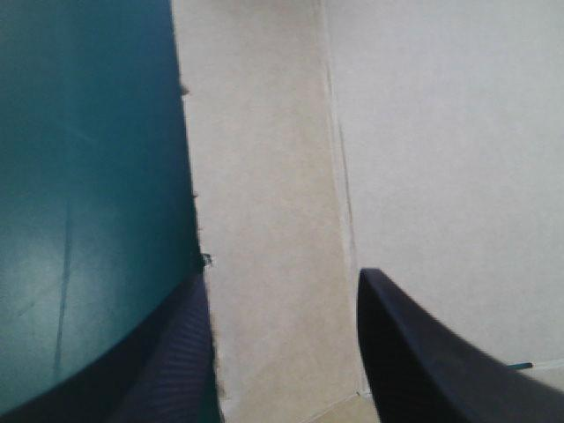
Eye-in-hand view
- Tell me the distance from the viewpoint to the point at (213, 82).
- It's roughly 9.3in from the lens.
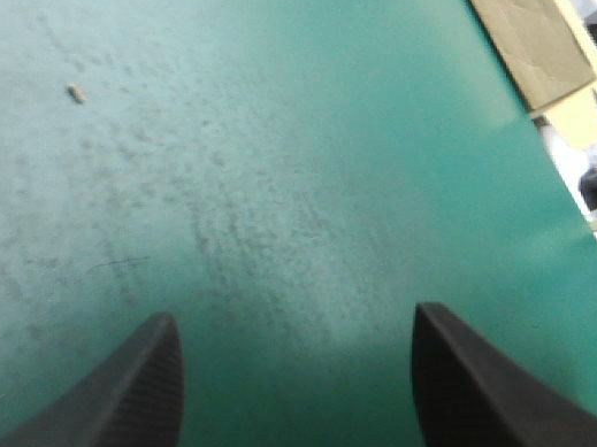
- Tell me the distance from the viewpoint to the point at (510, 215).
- It's roughly 23.9in from the lens.
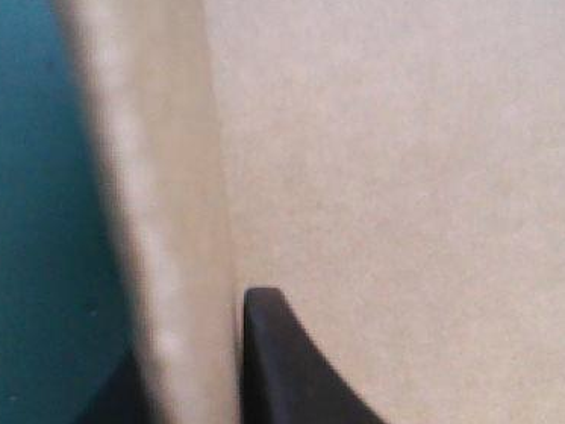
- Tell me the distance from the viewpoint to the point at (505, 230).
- It's roughly 8.1in from the lens.
